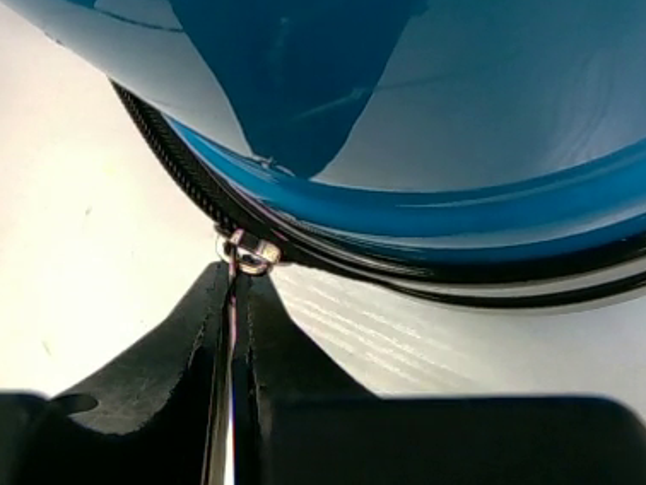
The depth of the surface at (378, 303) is 23.9 centimeters.
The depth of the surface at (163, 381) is 8.6 centimeters.
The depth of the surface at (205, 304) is 11.8 centimeters.
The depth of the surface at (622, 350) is 21.1 centimeters.
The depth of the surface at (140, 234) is 28.9 centimeters.
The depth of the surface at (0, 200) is 33.1 centimeters.
